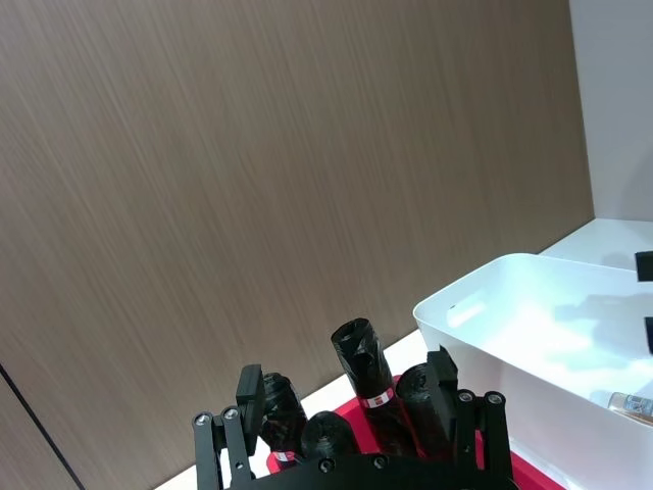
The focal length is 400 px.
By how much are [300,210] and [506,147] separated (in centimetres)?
41.1

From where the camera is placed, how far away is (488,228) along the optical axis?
2.362 feet

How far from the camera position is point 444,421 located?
0.155m

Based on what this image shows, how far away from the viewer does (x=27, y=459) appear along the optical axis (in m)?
0.445

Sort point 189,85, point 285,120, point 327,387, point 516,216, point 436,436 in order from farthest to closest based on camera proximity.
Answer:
point 516,216 → point 327,387 → point 285,120 → point 189,85 → point 436,436

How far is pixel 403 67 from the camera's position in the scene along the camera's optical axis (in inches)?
23.78

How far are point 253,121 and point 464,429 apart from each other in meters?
0.458

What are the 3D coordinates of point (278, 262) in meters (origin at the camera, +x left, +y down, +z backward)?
(0.068, 0.032, -0.553)

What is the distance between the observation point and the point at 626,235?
2.421ft

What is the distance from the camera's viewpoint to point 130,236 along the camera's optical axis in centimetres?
47.0

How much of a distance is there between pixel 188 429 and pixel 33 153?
376mm

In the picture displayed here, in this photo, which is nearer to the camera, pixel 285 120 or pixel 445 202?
pixel 285 120

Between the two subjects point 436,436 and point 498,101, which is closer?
point 436,436

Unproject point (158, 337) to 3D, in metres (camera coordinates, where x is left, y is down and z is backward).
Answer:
(0.209, 0.121, -0.495)

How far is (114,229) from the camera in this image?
0.462 metres

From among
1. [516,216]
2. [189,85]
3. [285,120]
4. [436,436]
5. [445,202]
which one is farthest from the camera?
[516,216]

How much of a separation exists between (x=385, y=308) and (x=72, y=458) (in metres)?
0.451

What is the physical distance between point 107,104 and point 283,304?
0.326 meters

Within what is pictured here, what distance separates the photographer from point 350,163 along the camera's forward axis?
1.920 feet

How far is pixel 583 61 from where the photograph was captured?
765 millimetres

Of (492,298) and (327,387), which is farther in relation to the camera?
(327,387)

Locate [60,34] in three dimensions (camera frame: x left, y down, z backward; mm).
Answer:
(283, -218, -422)

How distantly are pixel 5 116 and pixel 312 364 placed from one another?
1.563ft
